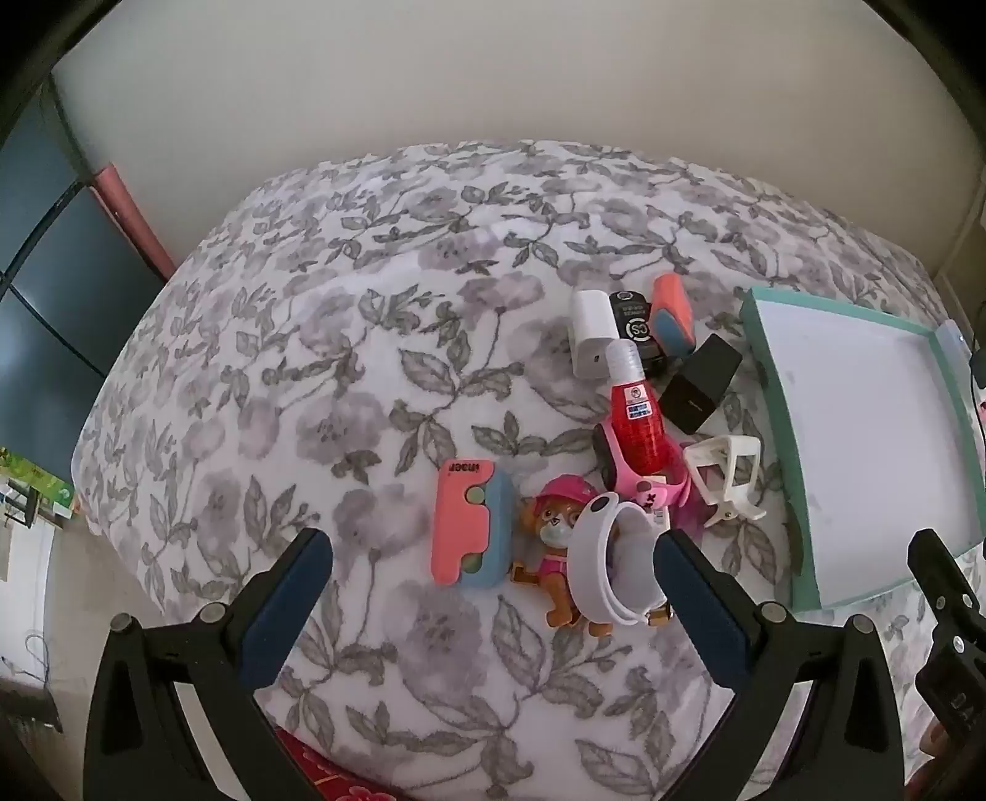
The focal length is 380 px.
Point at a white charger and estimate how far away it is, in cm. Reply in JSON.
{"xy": [590, 312], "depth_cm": 21.8}
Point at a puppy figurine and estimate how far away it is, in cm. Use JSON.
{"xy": [553, 512], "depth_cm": 18.1}
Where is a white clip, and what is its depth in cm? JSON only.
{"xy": [700, 451], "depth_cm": 18.3}
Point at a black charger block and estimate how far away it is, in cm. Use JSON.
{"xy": [700, 385], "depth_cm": 18.6}
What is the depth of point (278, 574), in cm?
7.7
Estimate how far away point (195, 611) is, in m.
0.20
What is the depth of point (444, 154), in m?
0.45
